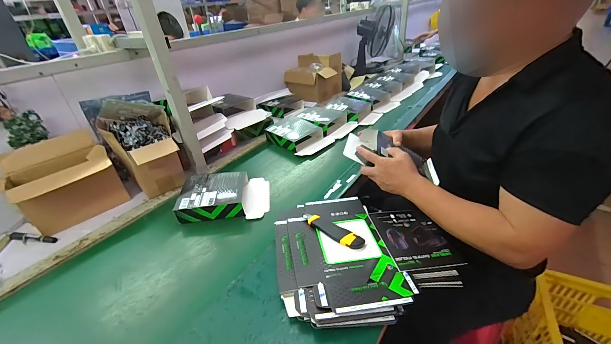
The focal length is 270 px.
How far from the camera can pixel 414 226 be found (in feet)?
2.222

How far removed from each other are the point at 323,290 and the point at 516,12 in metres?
0.670

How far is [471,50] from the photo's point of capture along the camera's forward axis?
63.6cm

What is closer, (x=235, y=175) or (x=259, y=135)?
(x=235, y=175)

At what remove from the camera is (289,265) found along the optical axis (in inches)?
22.28

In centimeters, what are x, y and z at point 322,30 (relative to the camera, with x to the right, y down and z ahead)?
(13.7, -115.4, 220.8)

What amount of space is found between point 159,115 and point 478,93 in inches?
38.62

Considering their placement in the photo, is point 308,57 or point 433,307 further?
point 308,57

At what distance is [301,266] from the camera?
1.837ft

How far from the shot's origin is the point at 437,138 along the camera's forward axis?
78.9cm

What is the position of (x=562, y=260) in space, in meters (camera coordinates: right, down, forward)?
(1.493, 0.510, 1.570)

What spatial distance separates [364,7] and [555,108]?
7.779ft

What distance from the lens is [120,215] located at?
2.681ft

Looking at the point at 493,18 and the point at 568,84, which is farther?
the point at 493,18

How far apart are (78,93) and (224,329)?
0.871 m

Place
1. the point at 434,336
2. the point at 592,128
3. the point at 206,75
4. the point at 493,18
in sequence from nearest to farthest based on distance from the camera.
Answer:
the point at 592,128, the point at 493,18, the point at 434,336, the point at 206,75

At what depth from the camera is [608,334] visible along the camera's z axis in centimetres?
95.7

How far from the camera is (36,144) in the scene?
2.618 ft

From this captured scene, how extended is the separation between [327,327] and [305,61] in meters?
1.427

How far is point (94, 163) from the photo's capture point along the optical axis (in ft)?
2.518

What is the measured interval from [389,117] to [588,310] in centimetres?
102.6

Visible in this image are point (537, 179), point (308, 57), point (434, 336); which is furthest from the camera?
point (308, 57)

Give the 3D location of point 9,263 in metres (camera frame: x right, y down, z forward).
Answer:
(-0.755, 0.232, 0.691)
